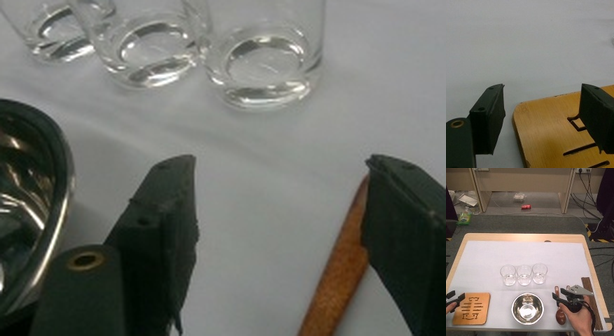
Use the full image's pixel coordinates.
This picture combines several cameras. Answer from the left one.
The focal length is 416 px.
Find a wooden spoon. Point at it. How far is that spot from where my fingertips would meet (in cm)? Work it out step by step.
Where the fingertips would meet: pixel (276, 183), depth ~ 11.2 cm
Wooden spoon: pixel (330, 285), depth ~ 14.9 cm
Forward = object depth - fingertip depth = 14.9 - 11.2 = 3.7 cm
Right of the fingertips ~ 2.2 cm
Down from the fingertips ~ 3.9 cm
Straight-line distance = sqrt(forward**2 + right**2 + down**2) = sqrt(3.7**2 + 2.2**2 + 3.9**2) = 5.8 cm
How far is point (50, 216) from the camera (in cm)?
13.8
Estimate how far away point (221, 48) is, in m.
0.191
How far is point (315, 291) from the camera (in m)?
0.151
